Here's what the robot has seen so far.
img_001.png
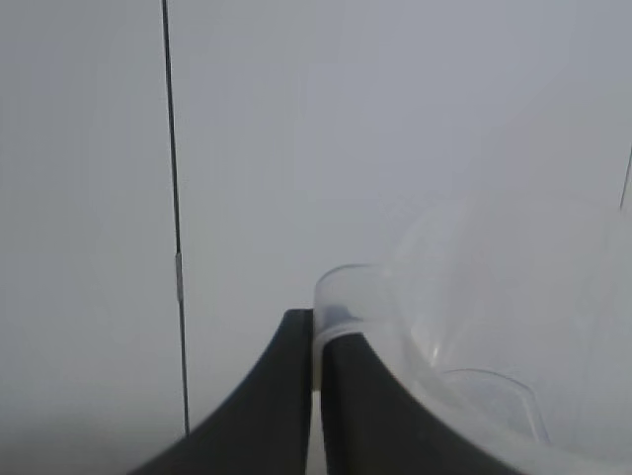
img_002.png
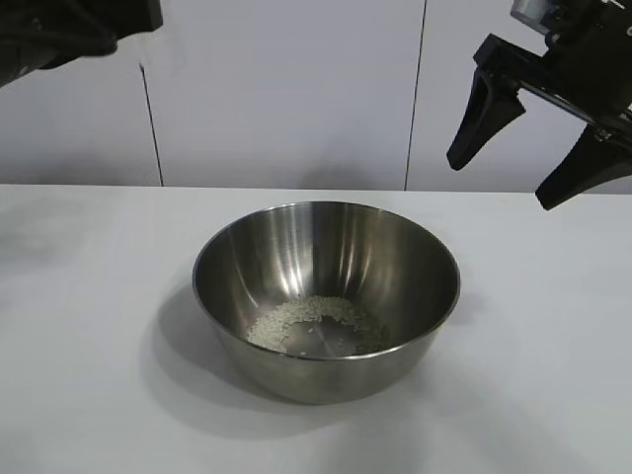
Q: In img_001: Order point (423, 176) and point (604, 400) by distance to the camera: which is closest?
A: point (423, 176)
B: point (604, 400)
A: A
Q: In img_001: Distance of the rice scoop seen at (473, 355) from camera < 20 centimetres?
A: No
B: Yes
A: A
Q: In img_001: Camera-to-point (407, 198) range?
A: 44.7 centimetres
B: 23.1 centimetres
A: A
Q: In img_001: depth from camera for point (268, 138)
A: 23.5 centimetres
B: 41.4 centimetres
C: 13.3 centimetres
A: B
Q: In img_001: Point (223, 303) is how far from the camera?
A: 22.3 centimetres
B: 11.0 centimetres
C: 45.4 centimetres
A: C
